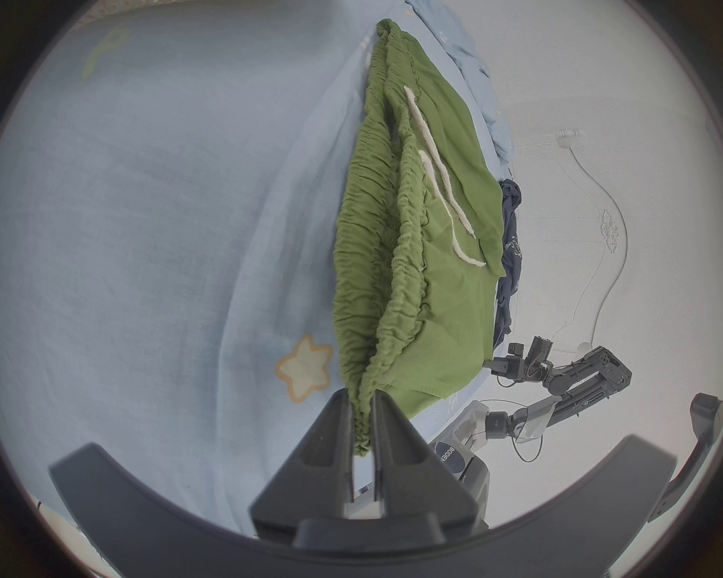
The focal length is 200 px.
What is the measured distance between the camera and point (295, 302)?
0.297ft

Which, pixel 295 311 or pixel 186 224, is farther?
pixel 295 311

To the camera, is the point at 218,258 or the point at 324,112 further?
the point at 324,112

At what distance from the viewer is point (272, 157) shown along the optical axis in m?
0.074

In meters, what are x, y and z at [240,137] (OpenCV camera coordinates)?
(-0.052, -0.066, 0.062)

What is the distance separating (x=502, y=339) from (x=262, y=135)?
80.4 cm

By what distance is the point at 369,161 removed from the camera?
0.319ft

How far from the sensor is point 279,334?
0.085 meters

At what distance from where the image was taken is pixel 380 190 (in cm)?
10.1

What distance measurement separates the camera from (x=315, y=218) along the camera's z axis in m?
0.094

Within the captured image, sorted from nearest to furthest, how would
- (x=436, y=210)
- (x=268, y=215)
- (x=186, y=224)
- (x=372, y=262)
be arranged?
(x=186, y=224) < (x=268, y=215) < (x=372, y=262) < (x=436, y=210)

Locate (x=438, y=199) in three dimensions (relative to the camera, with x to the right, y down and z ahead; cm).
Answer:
(5.6, -6.6, 12.9)

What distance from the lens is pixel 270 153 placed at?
73mm

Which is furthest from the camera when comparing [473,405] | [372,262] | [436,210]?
[473,405]

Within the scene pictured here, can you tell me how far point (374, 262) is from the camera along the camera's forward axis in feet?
0.333

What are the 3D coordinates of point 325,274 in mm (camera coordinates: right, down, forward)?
(-19, -8, 102)

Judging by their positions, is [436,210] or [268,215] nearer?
[268,215]

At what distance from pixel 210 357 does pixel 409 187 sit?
0.123 meters

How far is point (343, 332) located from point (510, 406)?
108.1 centimetres

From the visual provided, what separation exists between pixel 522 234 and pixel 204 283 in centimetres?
124.1

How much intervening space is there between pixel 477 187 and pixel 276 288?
0.229m

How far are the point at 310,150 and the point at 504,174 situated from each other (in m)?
1.108

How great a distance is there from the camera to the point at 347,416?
2.70 inches
